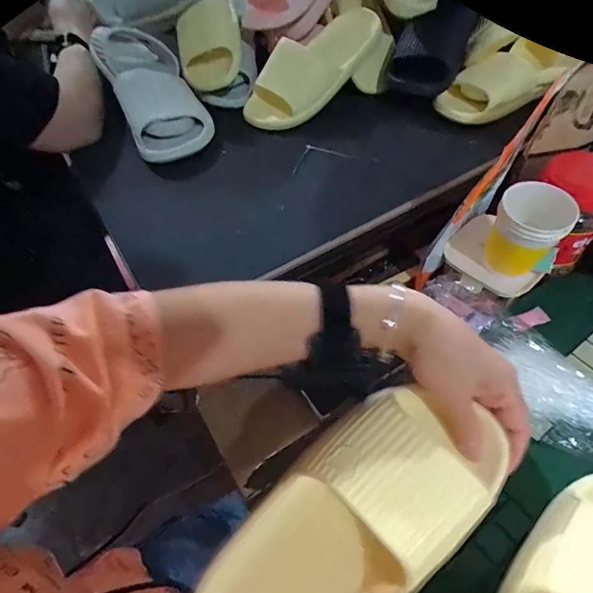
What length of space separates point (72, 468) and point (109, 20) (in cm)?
67.7

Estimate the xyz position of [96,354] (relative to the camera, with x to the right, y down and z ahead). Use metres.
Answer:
(-0.109, 0.032, 0.214)

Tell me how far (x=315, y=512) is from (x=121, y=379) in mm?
160

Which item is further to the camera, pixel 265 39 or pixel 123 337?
pixel 265 39

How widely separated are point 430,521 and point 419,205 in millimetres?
382

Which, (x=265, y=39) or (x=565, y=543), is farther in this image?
(x=265, y=39)

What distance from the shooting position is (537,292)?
521 mm

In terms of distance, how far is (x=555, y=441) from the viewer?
0.407 m

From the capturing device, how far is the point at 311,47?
598 mm

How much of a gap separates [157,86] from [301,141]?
0.689 feet

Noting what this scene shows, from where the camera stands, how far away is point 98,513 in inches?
18.78

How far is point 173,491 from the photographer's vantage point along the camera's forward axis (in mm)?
517

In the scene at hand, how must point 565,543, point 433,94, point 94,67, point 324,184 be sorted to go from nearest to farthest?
point 565,543, point 324,184, point 433,94, point 94,67

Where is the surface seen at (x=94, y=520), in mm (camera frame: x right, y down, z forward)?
(-244, 270, 473)

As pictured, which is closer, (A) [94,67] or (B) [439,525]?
(B) [439,525]

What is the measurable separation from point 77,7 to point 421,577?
88.0cm

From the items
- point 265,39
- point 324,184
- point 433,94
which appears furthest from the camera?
point 265,39

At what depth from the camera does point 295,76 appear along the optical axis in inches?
23.75

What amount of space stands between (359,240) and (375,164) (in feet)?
0.479

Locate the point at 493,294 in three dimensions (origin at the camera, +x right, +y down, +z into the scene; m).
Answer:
(0.242, -0.002, 0.481)

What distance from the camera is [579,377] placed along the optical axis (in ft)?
1.377

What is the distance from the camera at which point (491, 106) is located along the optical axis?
0.566 metres

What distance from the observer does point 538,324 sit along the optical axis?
1.617 feet
